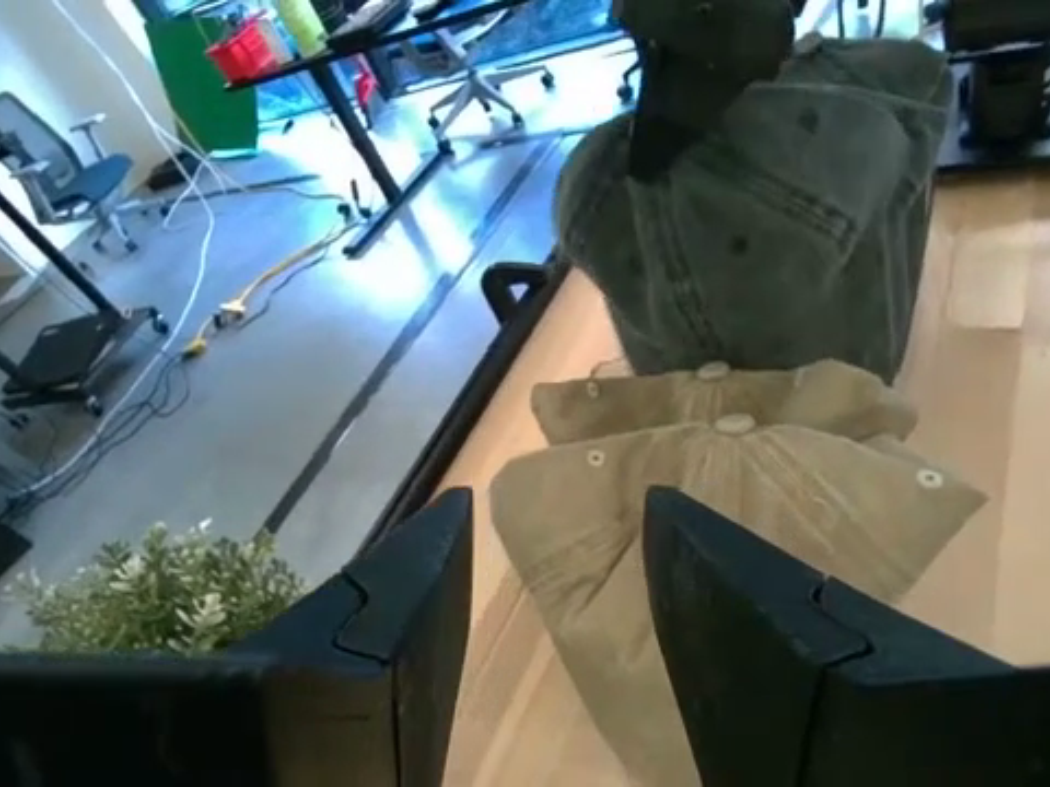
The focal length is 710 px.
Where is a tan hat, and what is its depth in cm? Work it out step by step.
Location: (827, 396)
Opposite edges: (532, 404), (902, 399)
Size in the image = sqrt((902 - 532)^2 + (404 - 399)^2) = 370 px
Real size ≈ 17.1 cm
Depth = focal length * real size / size in the image = 710 * 17.1 / 370 = 32.8 cm
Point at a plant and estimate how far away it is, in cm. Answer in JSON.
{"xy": [176, 593], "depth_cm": 33.9}
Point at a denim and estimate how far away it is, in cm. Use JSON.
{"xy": [749, 254], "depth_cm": 35.6}
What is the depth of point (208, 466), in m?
2.368
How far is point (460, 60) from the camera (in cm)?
336.4
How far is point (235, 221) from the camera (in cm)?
404.8
